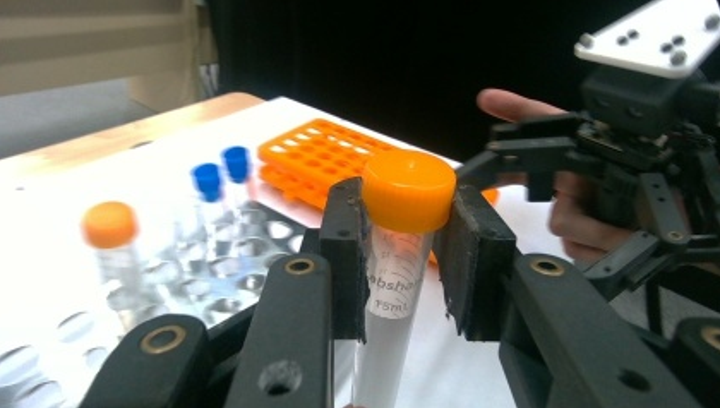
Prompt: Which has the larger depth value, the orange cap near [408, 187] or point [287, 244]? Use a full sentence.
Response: In terms of distance to the camera, between the orange cap near [408, 187] and point [287, 244] the larger belongs to point [287, 244].

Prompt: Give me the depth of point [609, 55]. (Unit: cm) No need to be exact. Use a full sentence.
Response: Point [609, 55] sits 20 cm from the camera.

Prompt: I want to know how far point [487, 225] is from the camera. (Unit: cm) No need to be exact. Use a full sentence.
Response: The depth of point [487, 225] is 8 cm.

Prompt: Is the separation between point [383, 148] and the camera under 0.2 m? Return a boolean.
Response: false

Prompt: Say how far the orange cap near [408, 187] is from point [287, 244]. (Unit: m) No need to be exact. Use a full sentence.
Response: A string stretched from the orange cap near [408, 187] to point [287, 244] would measure 0.17 m.

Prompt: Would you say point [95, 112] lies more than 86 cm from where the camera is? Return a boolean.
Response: true

